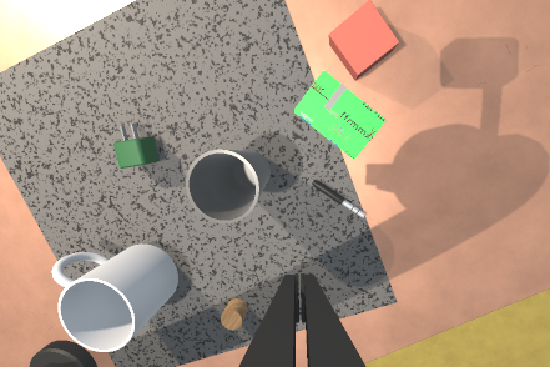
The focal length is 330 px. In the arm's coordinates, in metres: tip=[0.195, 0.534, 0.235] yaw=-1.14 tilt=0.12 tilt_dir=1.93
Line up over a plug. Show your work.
Plug: at (337, 197)
Where the gripper would land: (320, 195)
Error right in the picture: about 0.020 m
Error up in the picture: about 0.000 m
Picture right, in the arm's axes = (cos(yaw), sin(yaw)) = (cos(-1.14), sin(-1.14)) = (0.418, -0.909)
Picture up, in the arm's axes = (-sin(yaw), cos(yaw)) = (0.909, 0.418)
Move = error right * picture right + error up * picture up = 0.020 * (0.418, -0.909) + 0.000 * (0.909, 0.418) = (0.008, -0.018) m
Target = tip + move = (0.195, 0.534) + (0.008, -0.018) = (0.203, 0.516) m
Distance to move = sqrt(0.008^2 + (-0.018)^2) = 0.01970 m
Lined up to begin with (within 0.02 m)? 0.01970 < 0.02, so yes
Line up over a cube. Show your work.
Cube: at (362, 40)
Where the gripper would land: (320, 195)
Error right in the picture: about 0.042 m
Error up in the picture: about 0.154 m
Picture right, in the arm's axes = (cos(yaw), sin(yaw)) = (cos(-1.14), sin(-1.14)) = (0.418, -0.909)
Picture up, in the arm's axes = (-sin(yaw), cos(yaw)) = (0.909, 0.418)
Move = error right * picture right + error up * picture up = 0.042 * (0.418, -0.909) + 0.154 * (0.909, 0.418) = (0.158, 0.026) m
Target = tip + move = (0.195, 0.534) + (0.158, 0.026) = (0.353, 0.560) m
Distance to move = sqrt(0.158^2 + 0.026^2) = 0.160 m
Lined up to begin with (within 0.02 m)? 0.160 >= 0.02, so no
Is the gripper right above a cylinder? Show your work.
Cylinder: at (233, 313)
Where the gripper would land: (320, 195)
Error right in the picture: about -0.102 m
Error up in the picture: about -0.138 m
Picture right, in the arm's axes = (cos(yaw), sin(yaw)) = (cos(-1.14), sin(-1.14)) = (0.418, -0.909)
Picture up, in the arm's axes = (-sin(yaw), cos(yaw)) = (0.909, 0.418)
Move = error right * picture right + error up * picture up = -0.102 * (0.418, -0.909) + (-0.138) * (0.909, 0.418) = (-0.168, 0.035) m
Target = tip + move = (0.195, 0.534) + (-0.168, 0.035) = (0.027, 0.569) m
Distance to move = sqrt((-0.168)^2 + 0.035^2) = 0.172 m
Lined up (within 0.02 m)? 0.172 >= 0.02, so no
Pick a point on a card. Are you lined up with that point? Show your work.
Card: at (339, 115)
Where the gripper would land: (320, 195)
Error right in the picture: about 0.022 m
Error up in the picture: about 0.089 m
Picture right, in the arm's axes = (cos(yaw), sin(yaw)) = (cos(-1.14), sin(-1.14)) = (0.418, -0.909)
Picture up, in the arm's axes = (-sin(yaw), cos(yaw)) = (0.909, 0.418)
Move = error right * picture right + error up * picture up = 0.022 * (0.418, -0.909) + 0.089 * (0.909, 0.418) = (0.090, 0.017) m
Target = tip + move = (0.195, 0.534) + (0.090, 0.017) = (0.285, 0.551) m
Distance to move = sqrt(0.090^2 + 0.017^2) = 0.092 m
Lined up (within 0.02 m)? 0.092 >= 0.02, so no
